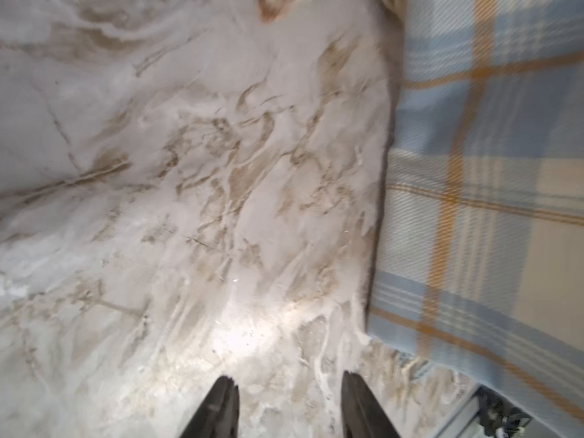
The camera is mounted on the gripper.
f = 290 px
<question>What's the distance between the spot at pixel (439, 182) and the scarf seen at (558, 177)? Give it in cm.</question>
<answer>6.8cm.</answer>
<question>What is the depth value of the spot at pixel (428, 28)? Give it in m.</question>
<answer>0.218m.</answer>
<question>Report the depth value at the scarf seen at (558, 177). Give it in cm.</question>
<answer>17.5cm.</answer>
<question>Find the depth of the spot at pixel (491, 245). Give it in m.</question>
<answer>0.200m.</answer>
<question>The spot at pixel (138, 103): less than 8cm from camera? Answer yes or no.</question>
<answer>No.</answer>
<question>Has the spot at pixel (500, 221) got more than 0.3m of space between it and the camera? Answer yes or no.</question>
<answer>No.</answer>
